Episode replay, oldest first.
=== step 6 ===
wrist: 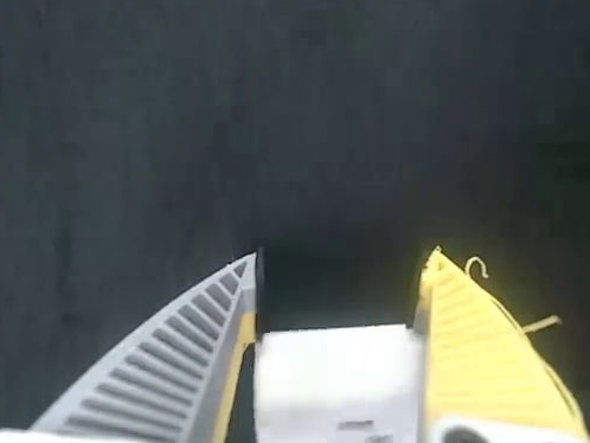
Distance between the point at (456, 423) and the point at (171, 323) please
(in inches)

2.1 inches

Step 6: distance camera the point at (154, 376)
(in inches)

3.6 inches

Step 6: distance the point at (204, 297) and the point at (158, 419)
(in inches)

1.2 inches

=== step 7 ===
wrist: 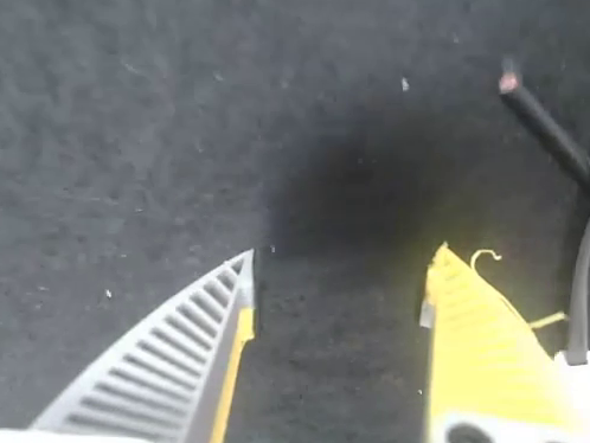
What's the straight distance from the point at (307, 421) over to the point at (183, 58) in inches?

4.5 inches

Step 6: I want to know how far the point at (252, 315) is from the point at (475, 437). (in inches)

2.1 inches

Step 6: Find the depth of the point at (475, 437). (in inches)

2.9 inches

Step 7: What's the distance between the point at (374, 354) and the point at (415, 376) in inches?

0.6 inches

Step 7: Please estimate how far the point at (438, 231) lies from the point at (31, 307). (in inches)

4.2 inches

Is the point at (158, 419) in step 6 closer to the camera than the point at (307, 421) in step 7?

yep

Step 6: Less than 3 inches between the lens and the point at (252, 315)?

nope

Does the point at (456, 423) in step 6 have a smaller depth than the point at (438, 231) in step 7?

yep

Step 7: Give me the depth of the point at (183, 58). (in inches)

4.2 inches

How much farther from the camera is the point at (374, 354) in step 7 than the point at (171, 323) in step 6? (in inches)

2.0 inches

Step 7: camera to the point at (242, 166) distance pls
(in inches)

4.7 inches

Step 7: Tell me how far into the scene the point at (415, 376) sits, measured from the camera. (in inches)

6.2 inches

